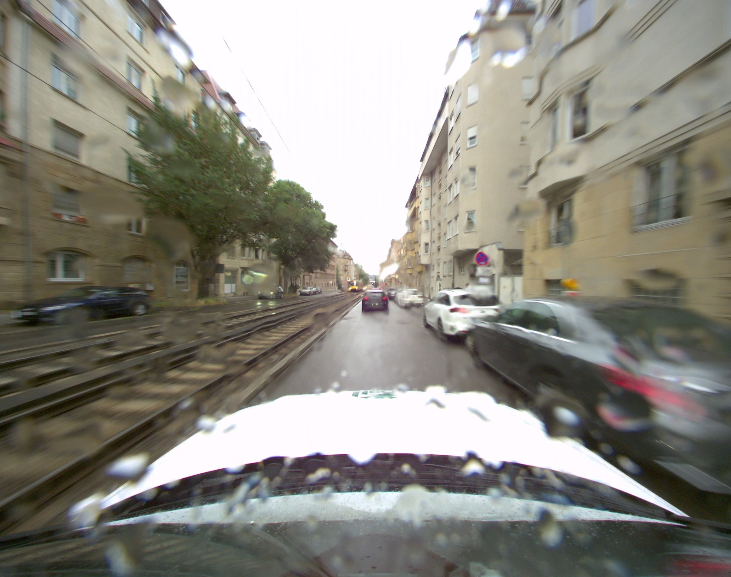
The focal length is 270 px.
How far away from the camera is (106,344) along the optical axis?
7.21 m

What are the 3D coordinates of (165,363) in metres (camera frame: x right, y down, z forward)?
(-3.98, 1.47, 5.32)

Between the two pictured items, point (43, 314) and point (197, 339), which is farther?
point (43, 314)

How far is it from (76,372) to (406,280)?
5455 cm

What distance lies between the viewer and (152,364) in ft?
18.4

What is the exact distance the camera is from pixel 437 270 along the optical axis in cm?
2942

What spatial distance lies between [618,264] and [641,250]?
0.69 metres

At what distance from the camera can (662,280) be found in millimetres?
6366

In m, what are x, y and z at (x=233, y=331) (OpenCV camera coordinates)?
(-4.67, 1.51, 9.33)

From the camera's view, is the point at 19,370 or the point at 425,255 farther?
the point at 425,255

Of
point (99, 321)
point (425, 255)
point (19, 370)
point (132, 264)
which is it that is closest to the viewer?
point (19, 370)

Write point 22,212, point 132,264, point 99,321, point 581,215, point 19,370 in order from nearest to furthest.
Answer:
point 19,370 < point 581,215 < point 99,321 < point 22,212 < point 132,264

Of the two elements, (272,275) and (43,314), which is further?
(272,275)

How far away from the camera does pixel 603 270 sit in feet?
25.7

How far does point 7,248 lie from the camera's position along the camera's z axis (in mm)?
12087

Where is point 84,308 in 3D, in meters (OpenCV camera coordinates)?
(-11.66, 0.89, 11.14)

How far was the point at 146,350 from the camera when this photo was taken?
6.58 meters

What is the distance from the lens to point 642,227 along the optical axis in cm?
695

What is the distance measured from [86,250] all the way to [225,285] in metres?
14.9

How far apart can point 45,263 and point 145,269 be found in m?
6.20

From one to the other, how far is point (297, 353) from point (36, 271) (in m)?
16.2

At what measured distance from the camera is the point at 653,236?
6419 millimetres

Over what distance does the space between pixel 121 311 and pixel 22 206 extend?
6.68 m
